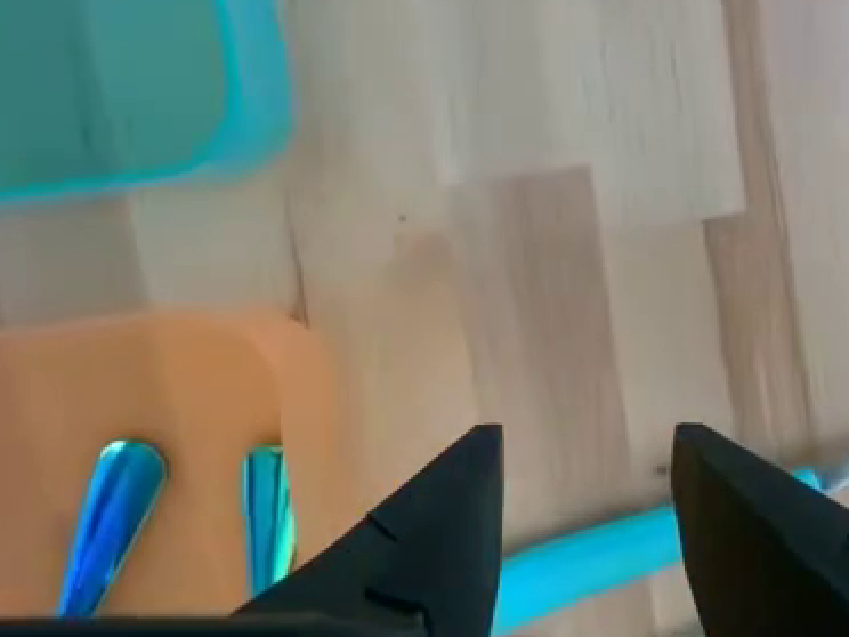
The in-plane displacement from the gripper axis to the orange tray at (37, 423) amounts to 6 in to the left and 2 in down.
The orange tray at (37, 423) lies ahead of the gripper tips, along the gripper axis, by 4 in.
